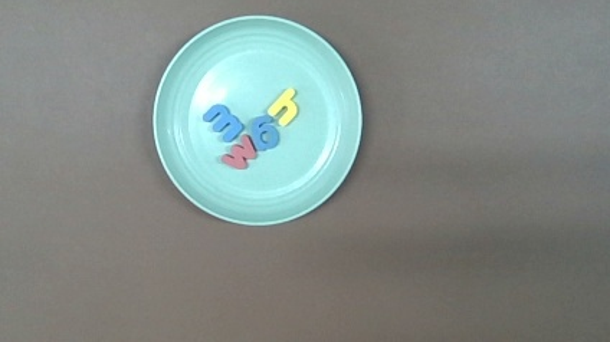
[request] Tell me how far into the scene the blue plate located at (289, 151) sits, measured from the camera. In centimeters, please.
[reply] Depth: 55.6 centimeters.
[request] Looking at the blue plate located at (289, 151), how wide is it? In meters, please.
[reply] Probably around 0.199 meters.
